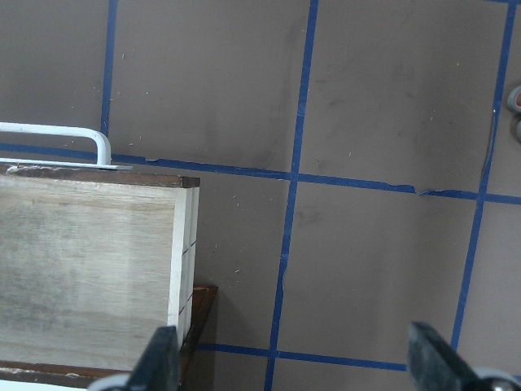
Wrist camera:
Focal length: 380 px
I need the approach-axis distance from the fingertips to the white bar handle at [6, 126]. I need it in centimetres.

17.1

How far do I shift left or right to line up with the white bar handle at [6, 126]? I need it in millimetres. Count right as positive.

-233

